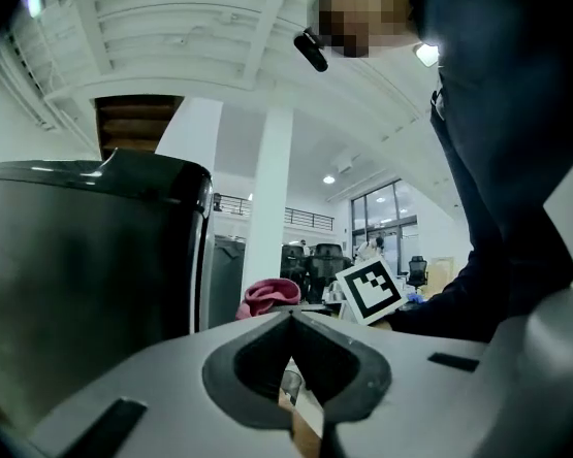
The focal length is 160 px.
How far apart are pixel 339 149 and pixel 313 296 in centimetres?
479.2

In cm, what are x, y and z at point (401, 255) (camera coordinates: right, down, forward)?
(405.9, 91.3, 474.1)

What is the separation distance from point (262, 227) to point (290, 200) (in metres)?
6.748

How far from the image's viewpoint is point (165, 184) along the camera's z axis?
80 mm

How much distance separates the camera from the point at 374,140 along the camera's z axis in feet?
5.851

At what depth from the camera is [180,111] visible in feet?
3.657

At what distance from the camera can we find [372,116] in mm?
1535

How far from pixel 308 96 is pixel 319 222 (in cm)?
669.7

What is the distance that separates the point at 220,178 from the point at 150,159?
723.0 centimetres

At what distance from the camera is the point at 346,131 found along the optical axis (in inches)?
62.46

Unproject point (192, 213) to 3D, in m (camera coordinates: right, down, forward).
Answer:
(-0.059, -0.010, 0.090)

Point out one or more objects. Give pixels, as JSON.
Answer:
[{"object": "pink cloth", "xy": [269, 294]}]

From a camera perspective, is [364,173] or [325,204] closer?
[364,173]

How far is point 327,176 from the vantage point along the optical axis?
6.353 metres

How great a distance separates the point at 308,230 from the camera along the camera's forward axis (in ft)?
24.847

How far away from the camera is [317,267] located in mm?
1798

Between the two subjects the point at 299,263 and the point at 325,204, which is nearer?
the point at 299,263
